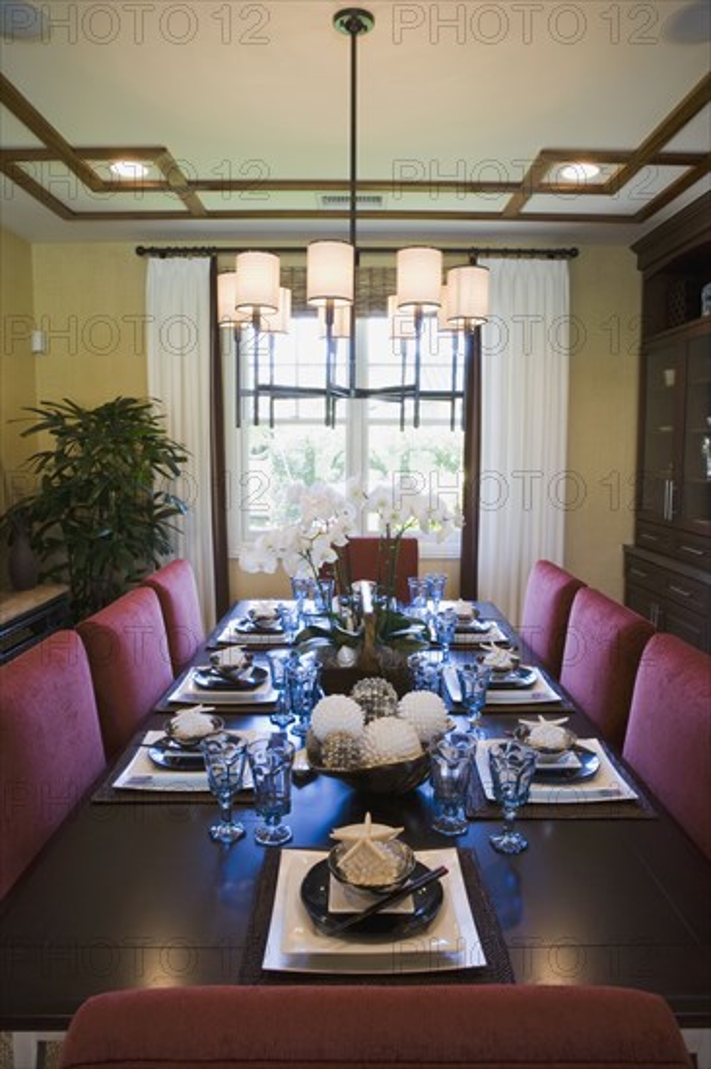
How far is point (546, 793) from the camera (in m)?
1.352
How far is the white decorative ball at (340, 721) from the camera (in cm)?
135.6
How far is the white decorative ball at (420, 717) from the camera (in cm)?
139.7
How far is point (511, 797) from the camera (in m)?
1.218
